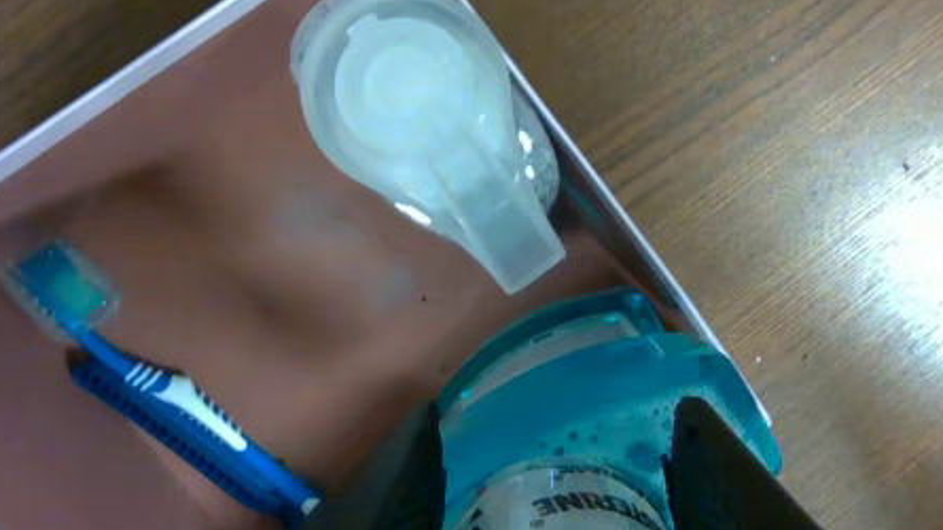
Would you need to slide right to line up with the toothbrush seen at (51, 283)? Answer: nope
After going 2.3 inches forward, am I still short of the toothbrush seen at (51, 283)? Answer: yep
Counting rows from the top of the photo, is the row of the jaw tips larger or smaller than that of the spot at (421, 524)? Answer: smaller
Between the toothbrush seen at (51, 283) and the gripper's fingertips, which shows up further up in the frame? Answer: the toothbrush seen at (51, 283)
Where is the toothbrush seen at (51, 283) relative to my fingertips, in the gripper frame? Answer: 7.4 inches left; 2.7 inches down; 5.5 inches forward
